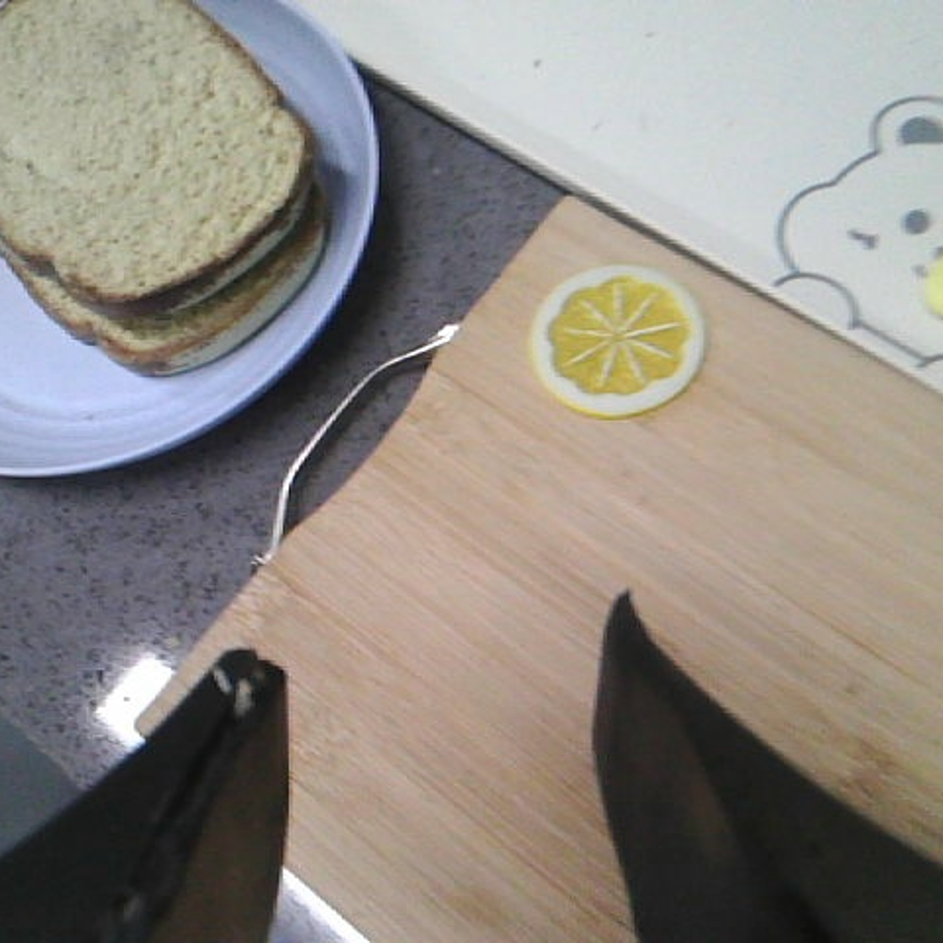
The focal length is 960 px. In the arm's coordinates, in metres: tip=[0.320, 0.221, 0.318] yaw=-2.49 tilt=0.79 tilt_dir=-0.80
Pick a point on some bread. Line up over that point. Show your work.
Bread: at (114, 136)
Spot straight below the gripper: (519, 818)
Gap right in the picture ≈ -0.124 m
Gap up in the picture ≈ 0.223 m
Picture right, in the arm's axes = (cos(yaw), sin(yaw)) = (cos(-2.49), sin(-2.49)) = (-0.795, -0.606)
Picture up, in the arm's axes = (-sin(yaw), cos(yaw)) = (0.606, -0.795)
Move = gap right × picture right + gap up × picture up = -0.124 × (-0.795, -0.606) + 0.223 × (0.606, -0.795) = (0.234, -0.102) m
Goal = tip + move = (0.320, 0.221) + (0.234, -0.102) = (0.554, 0.119) m
Distance to move = √(0.234² + (-0.102)²) = 0.255 m
Lined up before the move (within 0.02 m)? 0.255 ≥ 0.02, so no
